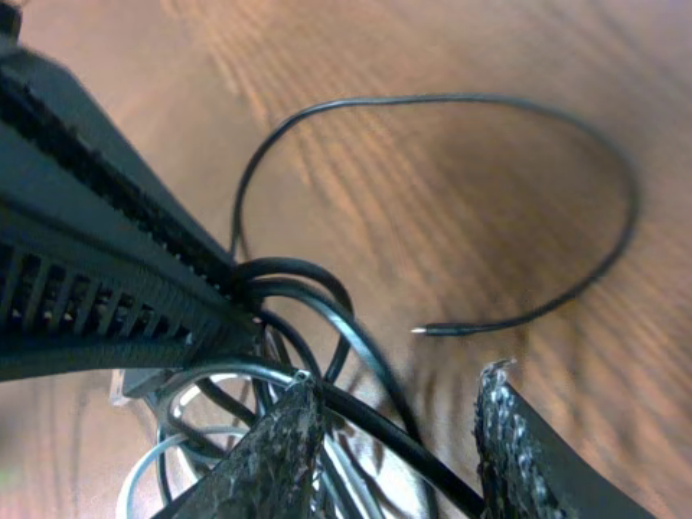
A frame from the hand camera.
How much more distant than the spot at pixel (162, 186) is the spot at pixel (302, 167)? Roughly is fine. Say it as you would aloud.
Two hundred thirty-one millimetres

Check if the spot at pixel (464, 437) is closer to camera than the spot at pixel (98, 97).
Yep

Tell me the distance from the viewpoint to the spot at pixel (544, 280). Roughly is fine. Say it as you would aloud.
Two hundred forty-nine millimetres

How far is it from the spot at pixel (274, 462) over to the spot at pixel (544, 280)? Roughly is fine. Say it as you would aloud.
Two hundred nineteen millimetres

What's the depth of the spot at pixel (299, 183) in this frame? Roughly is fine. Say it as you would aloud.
Three hundred forty-eight millimetres

